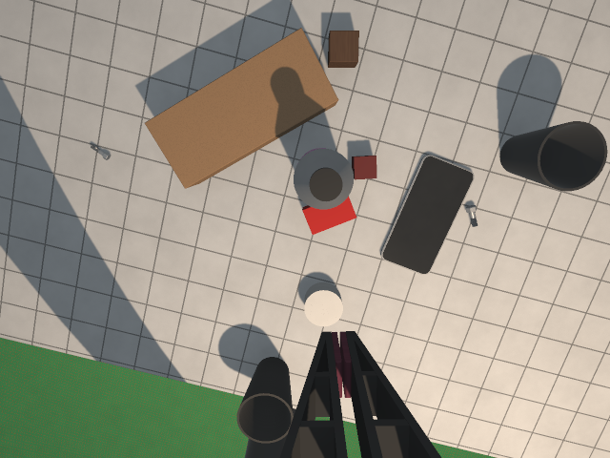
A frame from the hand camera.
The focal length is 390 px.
the block @ (328,216) camera distance (m):
0.527
viewer distance to the phone @ (427,214) (m):
0.543
the bottle @ (323,178) distance from viewpoint (m):
0.349
